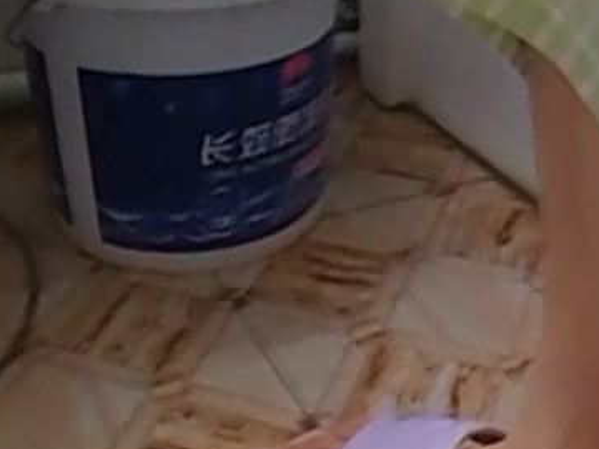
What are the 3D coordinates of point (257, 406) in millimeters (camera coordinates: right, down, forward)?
(-28, 118, 700)

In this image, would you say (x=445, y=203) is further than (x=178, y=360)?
Yes

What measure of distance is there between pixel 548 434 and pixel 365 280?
1.056 feet

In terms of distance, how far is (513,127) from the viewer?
39.05 inches

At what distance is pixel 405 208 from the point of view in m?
0.896

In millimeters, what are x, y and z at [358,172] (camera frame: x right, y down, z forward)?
(52, -47, 957)

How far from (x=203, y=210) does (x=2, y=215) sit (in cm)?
23.3

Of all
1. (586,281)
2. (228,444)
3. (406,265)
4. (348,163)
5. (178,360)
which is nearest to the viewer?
(586,281)

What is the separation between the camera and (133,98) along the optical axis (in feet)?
2.366

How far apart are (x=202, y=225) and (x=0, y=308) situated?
0.518ft

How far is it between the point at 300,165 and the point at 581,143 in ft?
1.293

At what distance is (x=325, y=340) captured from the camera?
2.494 ft

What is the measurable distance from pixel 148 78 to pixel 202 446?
0.242 metres

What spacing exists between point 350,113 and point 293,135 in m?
0.299

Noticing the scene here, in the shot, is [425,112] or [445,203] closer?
[445,203]

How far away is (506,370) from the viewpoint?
2.396 ft

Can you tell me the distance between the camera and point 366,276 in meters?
0.825

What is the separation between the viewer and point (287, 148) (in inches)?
31.30

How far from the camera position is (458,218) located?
0.883 meters

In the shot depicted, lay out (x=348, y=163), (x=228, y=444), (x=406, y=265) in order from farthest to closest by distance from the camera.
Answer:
(x=348, y=163) → (x=406, y=265) → (x=228, y=444)

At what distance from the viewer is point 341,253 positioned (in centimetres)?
84.6

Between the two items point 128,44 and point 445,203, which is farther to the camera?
point 445,203

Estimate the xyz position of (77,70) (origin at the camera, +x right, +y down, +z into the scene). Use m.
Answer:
(-0.153, -0.106, 0.735)
